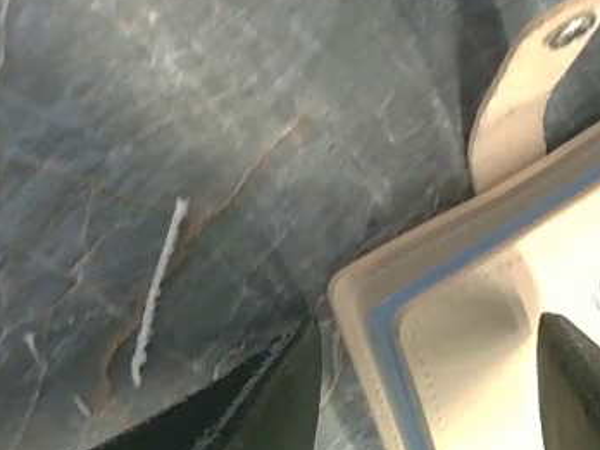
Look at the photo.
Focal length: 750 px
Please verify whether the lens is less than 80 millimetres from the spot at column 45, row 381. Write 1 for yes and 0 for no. 0
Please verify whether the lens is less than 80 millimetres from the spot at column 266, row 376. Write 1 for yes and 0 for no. 0
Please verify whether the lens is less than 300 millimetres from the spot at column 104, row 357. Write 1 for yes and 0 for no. 1
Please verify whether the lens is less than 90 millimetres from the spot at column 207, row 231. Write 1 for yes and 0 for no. 0
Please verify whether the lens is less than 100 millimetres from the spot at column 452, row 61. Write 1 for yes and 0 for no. 0
